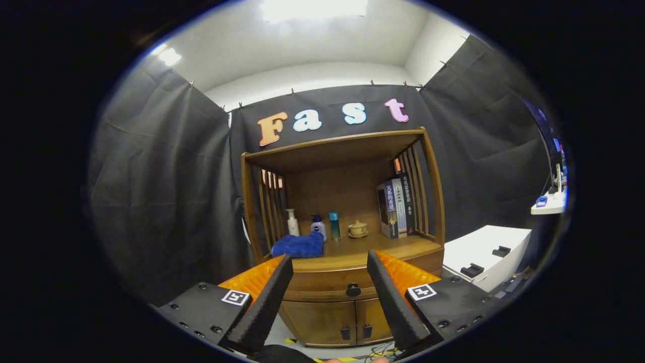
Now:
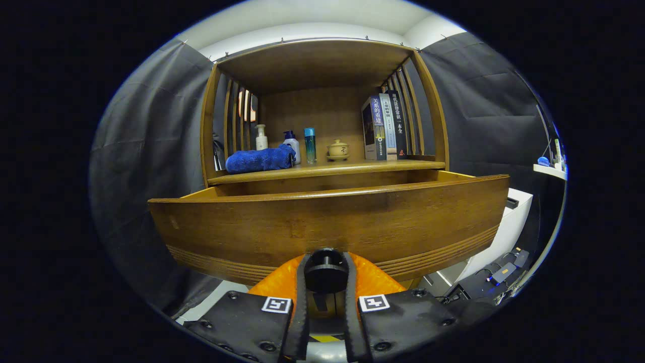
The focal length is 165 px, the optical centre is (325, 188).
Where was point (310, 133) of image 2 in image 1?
[334, 217]
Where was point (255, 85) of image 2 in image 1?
[280, 170]
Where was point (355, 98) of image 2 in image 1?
[370, 175]
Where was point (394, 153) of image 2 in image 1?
[404, 232]
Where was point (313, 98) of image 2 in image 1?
[333, 177]
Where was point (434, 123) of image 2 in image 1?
[435, 216]
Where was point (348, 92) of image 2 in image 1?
[364, 170]
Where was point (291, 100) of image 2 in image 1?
[313, 180]
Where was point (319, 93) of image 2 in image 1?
[338, 172]
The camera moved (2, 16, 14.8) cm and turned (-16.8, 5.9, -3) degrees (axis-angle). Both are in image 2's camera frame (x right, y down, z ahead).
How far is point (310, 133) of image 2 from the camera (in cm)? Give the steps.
Same point in image 1: (334, 217)
Lens distortion: too large to triangulate
Depth by eye ≈ 59.0 cm
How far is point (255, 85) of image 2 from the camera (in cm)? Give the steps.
Same point in image 1: (280, 170)
Lens distortion: too large to triangulate
Depth by eye ≈ 48.3 cm
